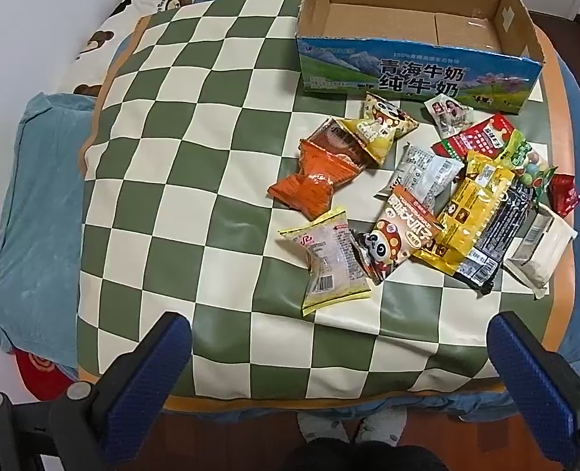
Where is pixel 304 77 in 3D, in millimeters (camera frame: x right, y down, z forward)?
(15, -210, 447)

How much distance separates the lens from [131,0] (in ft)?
3.535

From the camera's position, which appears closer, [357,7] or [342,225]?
[342,225]

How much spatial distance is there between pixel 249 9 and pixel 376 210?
45.4cm

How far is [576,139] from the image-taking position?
39.5cm

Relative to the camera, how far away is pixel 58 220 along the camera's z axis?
76.9cm

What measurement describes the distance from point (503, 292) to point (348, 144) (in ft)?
0.906

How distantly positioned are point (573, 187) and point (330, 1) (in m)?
0.507

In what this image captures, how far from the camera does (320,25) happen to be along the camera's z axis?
0.496 meters

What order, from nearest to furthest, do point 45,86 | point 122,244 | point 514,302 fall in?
point 514,302
point 122,244
point 45,86

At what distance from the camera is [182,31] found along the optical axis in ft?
1.896

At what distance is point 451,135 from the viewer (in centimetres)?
42.3

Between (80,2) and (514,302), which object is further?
(80,2)

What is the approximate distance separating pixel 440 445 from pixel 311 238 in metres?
0.948

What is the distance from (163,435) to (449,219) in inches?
44.87

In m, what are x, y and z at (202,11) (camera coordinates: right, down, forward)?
(-0.188, -0.433, 0.593)

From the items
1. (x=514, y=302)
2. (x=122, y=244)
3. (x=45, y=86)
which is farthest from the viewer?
(x=45, y=86)

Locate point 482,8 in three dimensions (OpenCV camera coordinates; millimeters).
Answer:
(326, -397, 467)

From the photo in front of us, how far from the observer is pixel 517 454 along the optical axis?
0.852 m

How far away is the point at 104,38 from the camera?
3.275 ft

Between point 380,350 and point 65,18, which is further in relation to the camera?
point 65,18

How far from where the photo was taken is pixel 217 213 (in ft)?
1.489

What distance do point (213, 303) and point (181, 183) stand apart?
165mm
